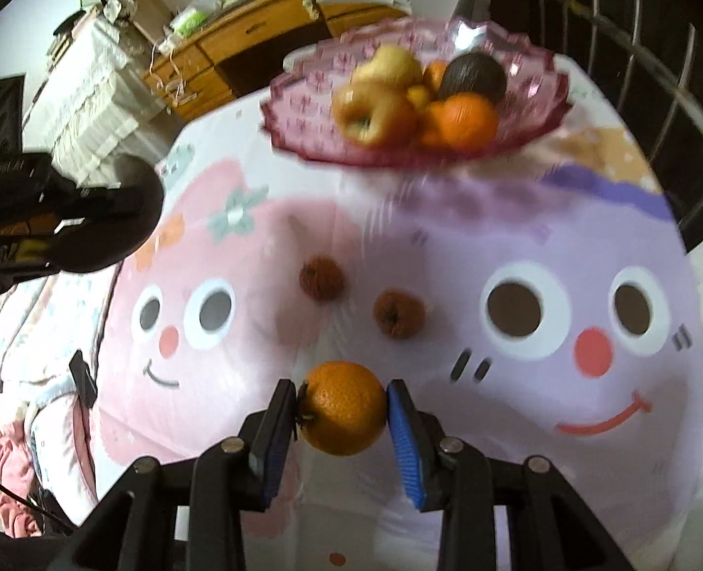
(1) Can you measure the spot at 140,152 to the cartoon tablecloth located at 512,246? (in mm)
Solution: Approximately 1727 mm.
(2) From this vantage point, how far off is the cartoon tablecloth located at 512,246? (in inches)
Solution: Somewhere near 7.7 in.
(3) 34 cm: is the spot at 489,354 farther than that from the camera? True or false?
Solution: False
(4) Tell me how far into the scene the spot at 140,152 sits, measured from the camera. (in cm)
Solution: Around 120.0 cm.
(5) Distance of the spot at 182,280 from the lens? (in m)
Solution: The depth is 0.291 m.
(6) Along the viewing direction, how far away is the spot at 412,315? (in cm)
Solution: Approximately 17.8 cm.
